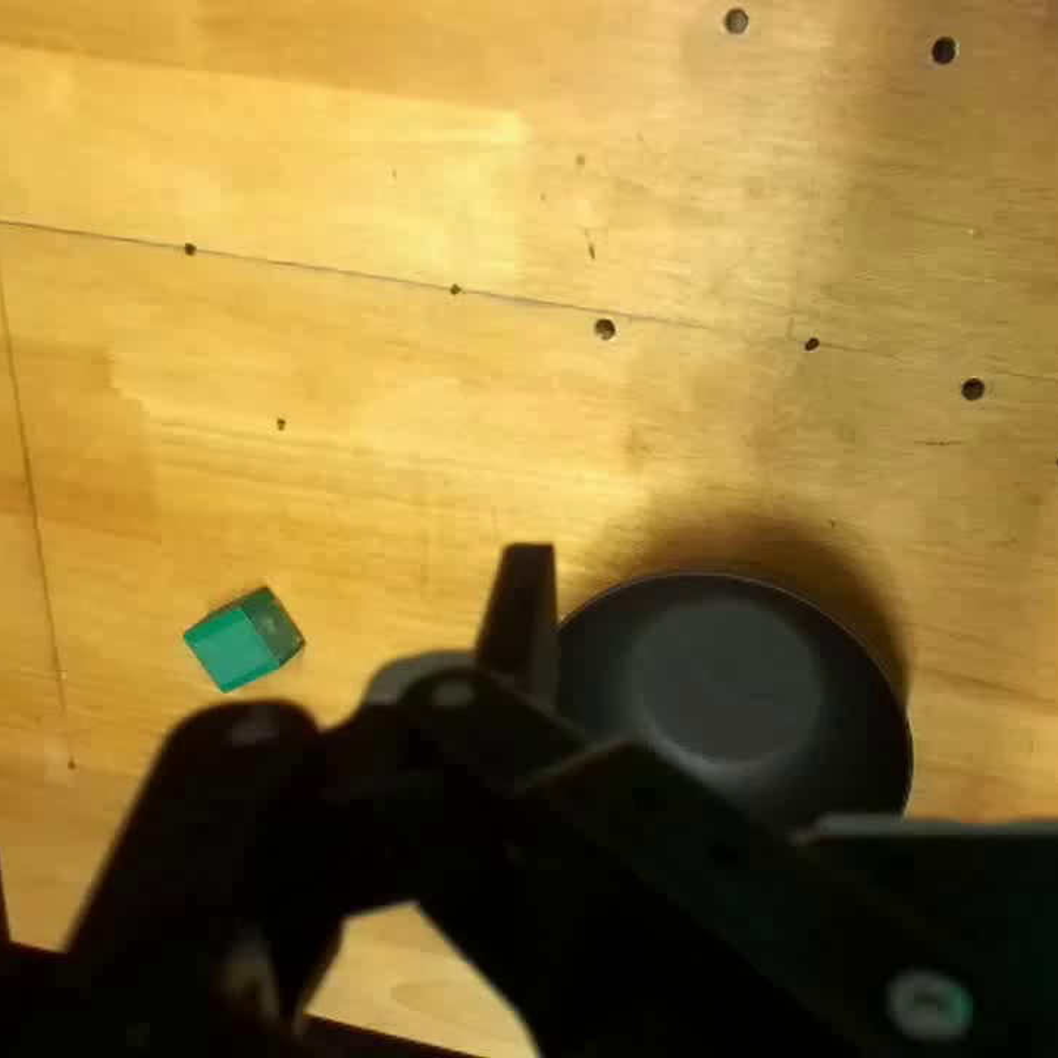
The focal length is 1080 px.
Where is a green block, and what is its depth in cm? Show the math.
Pixel: (247, 637)
Edges: (204, 667), (286, 613)
Apparent size = sqrt((286 - 204)^2 + (667 - 613)^2) = 98 px
Actual size ≈ 5.0 cm
Distance = focal length * actual size / apparent size = 1080 * 5.0 / 98 = 55.1 cm
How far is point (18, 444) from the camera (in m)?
0.591
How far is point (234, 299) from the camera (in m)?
0.537
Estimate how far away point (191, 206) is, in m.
0.526
